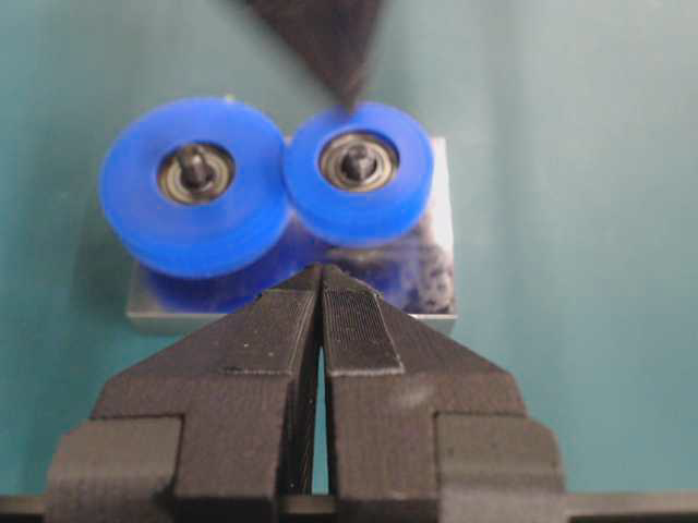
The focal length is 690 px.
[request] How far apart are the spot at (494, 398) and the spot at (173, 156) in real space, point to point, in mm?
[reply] approx. 237 millimeters
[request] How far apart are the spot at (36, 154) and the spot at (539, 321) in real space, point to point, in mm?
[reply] approx. 272 millimeters
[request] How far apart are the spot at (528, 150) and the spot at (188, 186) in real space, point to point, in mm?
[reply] approx. 181 millimeters
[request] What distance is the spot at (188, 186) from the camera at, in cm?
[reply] approx. 28.3 centimeters
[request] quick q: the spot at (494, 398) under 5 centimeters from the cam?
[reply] no
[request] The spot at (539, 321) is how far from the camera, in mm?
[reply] approx. 317 millimeters
